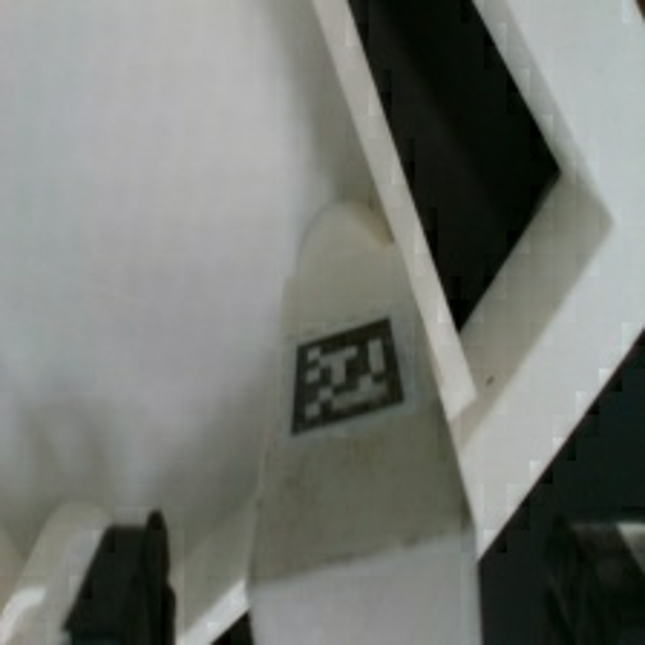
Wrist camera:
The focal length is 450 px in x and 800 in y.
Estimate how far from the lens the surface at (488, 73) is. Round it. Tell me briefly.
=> I'd estimate 0.13 m.
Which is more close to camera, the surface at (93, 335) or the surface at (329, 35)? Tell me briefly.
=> Should be the surface at (329, 35).
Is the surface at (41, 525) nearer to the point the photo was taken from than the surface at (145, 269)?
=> No
